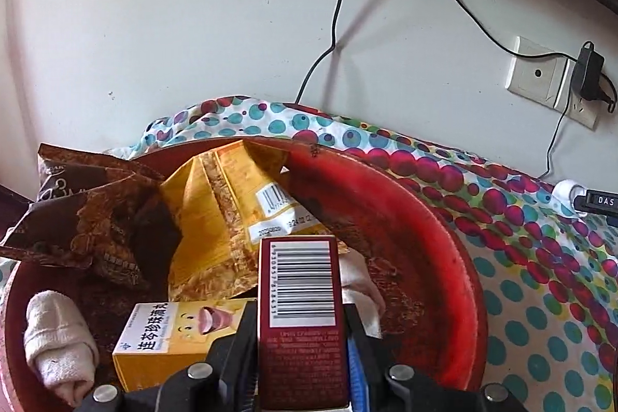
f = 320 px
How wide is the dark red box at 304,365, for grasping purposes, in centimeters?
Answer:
2.9
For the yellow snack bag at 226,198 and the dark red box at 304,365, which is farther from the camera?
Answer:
yellow snack bag
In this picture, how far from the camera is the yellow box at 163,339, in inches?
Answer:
5.4
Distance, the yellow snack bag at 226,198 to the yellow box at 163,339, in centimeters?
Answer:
10.5
